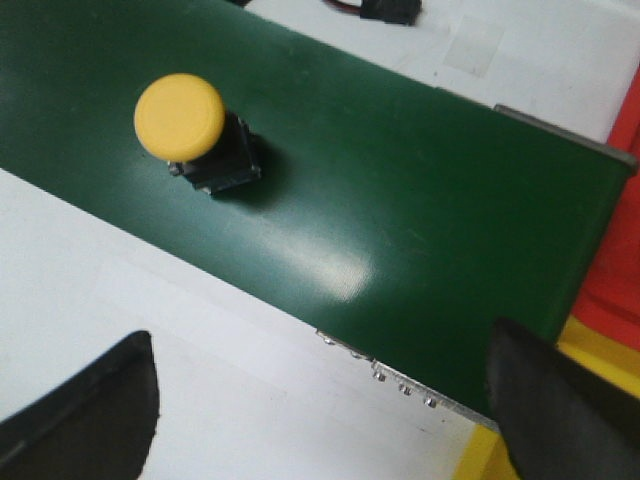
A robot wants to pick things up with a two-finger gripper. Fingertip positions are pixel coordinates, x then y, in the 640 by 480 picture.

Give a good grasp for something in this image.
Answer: [[154, 184], [245, 93]]

